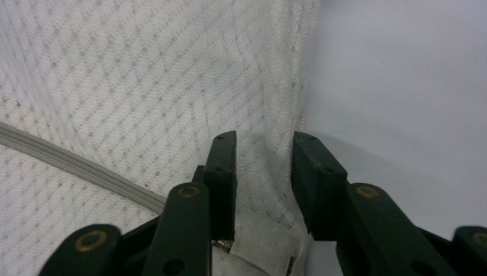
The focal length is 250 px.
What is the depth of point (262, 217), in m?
0.11
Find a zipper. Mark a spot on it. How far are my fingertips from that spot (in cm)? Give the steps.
Where the fingertips would meet: pixel (262, 157), depth ~ 11.2 cm
Zipper: pixel (69, 165), depth ~ 14.1 cm
Forward = object depth - fingertip depth = 14.1 - 11.2 = 2.9 cm
Right of the fingertips ~ -10.8 cm
Down from the fingertips ~ 0.7 cm
Total distance = sqrt(forward**2 + right**2 + down**2) = sqrt(2.9**2 + (-10.8)**2 + 0.7**2) = 11.2 cm
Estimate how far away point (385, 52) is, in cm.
11.9
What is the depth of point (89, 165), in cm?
14.1
